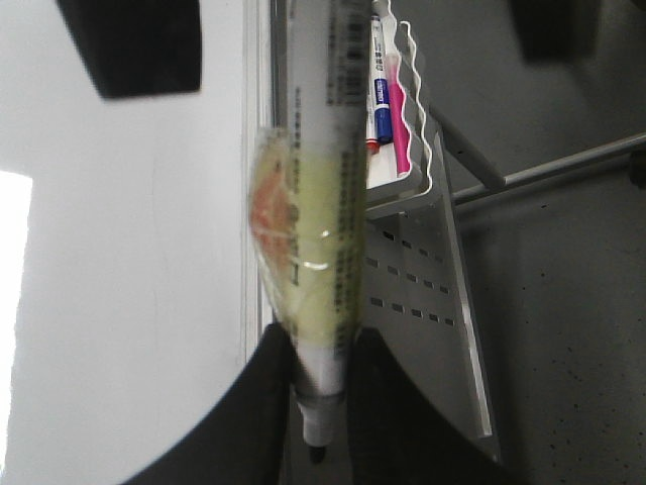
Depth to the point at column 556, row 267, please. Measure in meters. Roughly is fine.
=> Roughly 1.00 m.
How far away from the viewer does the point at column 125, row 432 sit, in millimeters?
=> The depth is 244 mm.
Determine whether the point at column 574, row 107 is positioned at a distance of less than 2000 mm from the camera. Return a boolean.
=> true
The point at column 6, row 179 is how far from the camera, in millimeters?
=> 285 mm or so.
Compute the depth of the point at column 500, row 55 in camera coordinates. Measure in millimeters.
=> Looks like 1238 mm.
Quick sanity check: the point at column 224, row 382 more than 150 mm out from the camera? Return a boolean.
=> true
